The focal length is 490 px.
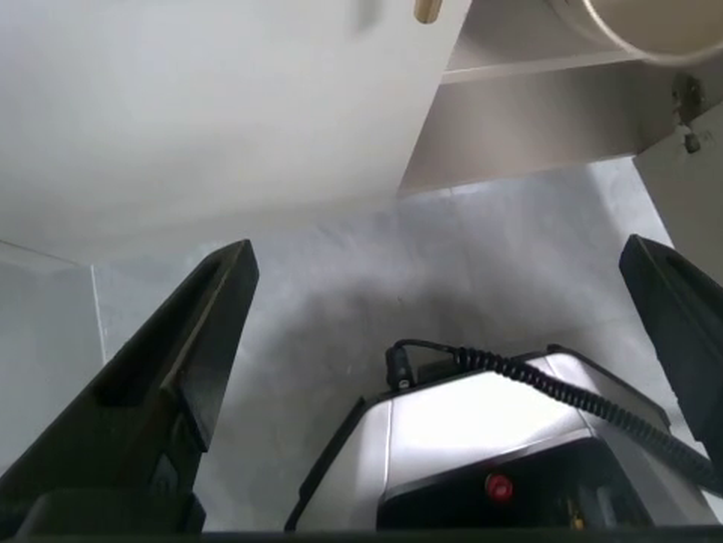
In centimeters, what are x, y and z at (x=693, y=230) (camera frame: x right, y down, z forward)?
(42.5, -5.4, 59.2)

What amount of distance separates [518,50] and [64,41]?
284mm

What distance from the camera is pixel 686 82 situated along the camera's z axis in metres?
0.540

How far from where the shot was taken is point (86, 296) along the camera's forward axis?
695 millimetres

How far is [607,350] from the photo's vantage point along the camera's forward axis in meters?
0.758

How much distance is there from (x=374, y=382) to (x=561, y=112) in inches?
18.39

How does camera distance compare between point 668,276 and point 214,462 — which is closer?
point 668,276

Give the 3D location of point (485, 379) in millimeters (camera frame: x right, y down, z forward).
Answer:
(129, 111, 501)

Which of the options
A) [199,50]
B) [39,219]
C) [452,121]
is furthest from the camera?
[452,121]

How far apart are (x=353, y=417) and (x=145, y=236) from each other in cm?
29.8

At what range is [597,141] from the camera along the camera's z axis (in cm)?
66.1

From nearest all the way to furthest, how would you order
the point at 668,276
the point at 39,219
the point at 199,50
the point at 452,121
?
the point at 668,276 → the point at 199,50 → the point at 39,219 → the point at 452,121

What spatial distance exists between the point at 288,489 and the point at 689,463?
0.510m

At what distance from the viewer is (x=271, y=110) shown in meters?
0.338

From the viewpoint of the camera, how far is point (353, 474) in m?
0.487

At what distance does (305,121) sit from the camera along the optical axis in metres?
0.364

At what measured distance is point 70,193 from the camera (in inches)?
15.99

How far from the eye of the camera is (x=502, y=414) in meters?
0.505

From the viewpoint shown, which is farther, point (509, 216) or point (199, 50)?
point (509, 216)

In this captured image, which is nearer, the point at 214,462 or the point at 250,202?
the point at 250,202

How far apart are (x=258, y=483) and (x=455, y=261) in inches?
17.00

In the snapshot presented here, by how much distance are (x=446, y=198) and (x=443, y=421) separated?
1.297 feet

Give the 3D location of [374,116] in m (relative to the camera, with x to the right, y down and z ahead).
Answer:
(0.011, -0.118, 0.379)
